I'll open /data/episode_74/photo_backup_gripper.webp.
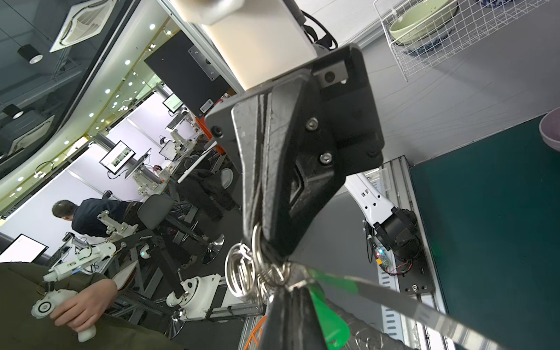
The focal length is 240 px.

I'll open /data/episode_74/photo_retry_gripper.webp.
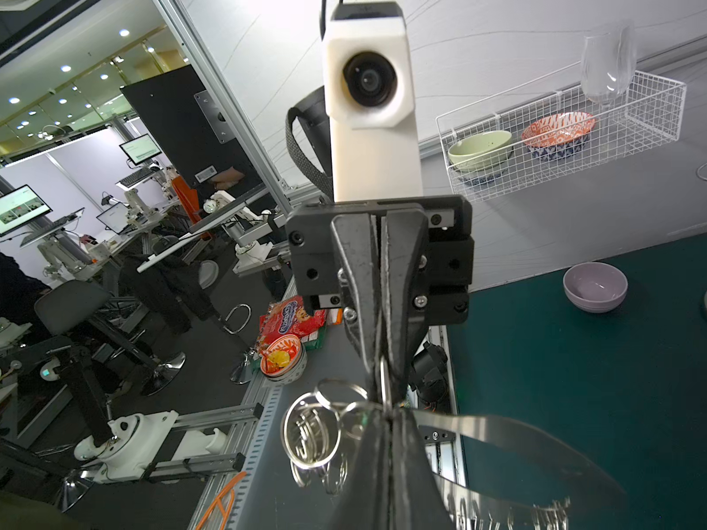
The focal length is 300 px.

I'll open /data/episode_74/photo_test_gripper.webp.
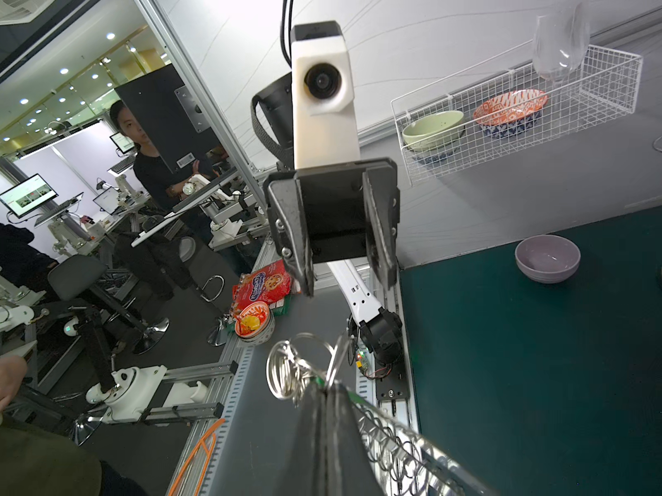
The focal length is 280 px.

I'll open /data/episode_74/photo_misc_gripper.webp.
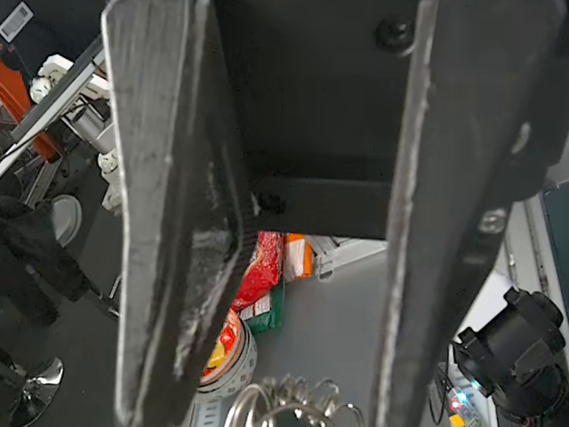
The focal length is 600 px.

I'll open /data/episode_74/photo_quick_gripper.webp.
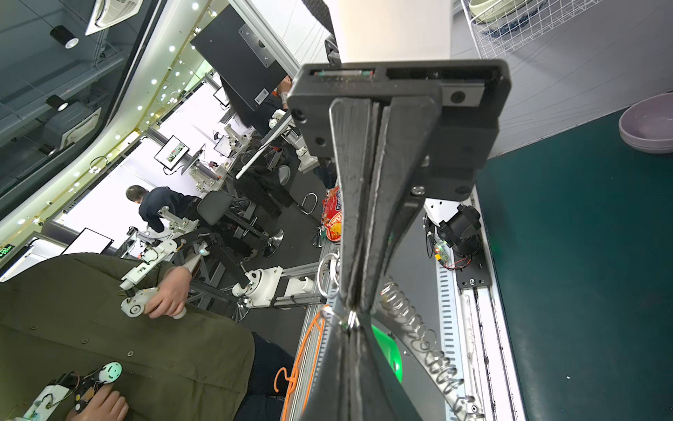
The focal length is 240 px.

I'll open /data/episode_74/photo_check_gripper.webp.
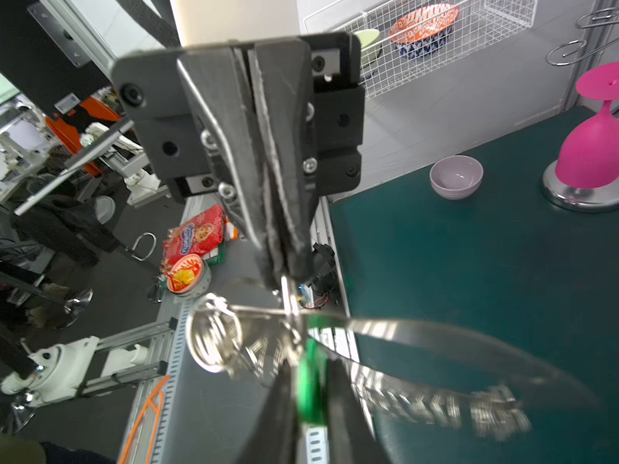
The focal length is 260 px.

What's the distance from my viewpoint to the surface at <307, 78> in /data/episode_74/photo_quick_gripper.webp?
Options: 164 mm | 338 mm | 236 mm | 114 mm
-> 114 mm
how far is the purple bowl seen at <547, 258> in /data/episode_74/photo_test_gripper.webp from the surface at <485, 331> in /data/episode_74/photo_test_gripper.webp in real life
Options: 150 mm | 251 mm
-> 251 mm
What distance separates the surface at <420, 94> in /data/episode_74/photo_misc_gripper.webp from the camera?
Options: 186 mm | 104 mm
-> 104 mm
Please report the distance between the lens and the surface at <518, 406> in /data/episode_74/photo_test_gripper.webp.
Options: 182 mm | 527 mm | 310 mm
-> 527 mm
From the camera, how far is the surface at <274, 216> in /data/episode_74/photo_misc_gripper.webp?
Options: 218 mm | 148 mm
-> 148 mm
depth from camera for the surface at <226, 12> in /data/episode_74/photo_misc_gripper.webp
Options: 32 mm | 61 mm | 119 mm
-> 119 mm
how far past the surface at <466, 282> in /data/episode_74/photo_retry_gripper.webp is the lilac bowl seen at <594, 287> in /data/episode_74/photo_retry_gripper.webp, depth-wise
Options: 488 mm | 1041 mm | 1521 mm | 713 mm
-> 488 mm
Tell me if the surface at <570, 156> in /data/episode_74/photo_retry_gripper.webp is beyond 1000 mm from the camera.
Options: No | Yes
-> No
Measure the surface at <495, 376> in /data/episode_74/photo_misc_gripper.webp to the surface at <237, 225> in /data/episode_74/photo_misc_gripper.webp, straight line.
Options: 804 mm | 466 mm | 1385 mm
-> 466 mm
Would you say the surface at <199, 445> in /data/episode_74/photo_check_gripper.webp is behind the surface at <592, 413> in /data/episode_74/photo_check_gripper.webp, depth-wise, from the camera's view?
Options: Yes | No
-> Yes
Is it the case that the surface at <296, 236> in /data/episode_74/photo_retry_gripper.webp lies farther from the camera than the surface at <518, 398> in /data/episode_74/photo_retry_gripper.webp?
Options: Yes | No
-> No
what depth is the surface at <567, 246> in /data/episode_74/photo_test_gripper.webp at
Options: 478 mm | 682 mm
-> 682 mm
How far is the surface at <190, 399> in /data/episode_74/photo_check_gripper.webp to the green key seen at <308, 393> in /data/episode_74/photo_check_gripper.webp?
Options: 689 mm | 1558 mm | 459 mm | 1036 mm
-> 689 mm
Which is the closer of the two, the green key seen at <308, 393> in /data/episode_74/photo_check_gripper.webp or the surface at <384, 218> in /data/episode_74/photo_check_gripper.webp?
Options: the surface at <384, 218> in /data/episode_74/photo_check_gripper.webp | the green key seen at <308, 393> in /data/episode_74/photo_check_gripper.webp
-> the green key seen at <308, 393> in /data/episode_74/photo_check_gripper.webp
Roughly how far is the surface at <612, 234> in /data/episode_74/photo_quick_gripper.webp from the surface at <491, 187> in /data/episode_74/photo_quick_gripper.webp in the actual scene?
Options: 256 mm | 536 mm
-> 256 mm
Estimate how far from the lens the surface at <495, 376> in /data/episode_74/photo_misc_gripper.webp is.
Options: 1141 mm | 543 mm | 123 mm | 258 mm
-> 543 mm
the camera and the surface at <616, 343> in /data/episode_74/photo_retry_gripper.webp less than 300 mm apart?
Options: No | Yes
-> No
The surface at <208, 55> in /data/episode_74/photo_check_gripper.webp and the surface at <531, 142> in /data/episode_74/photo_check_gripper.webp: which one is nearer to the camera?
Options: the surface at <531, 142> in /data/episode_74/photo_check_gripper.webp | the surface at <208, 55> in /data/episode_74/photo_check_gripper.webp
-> the surface at <208, 55> in /data/episode_74/photo_check_gripper.webp
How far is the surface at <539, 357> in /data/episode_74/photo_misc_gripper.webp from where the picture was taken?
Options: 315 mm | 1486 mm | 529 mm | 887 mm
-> 529 mm
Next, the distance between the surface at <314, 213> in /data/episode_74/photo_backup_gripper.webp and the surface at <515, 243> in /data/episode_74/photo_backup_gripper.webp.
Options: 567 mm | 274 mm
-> 567 mm
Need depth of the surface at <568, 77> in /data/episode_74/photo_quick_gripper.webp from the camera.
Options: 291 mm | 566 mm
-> 566 mm
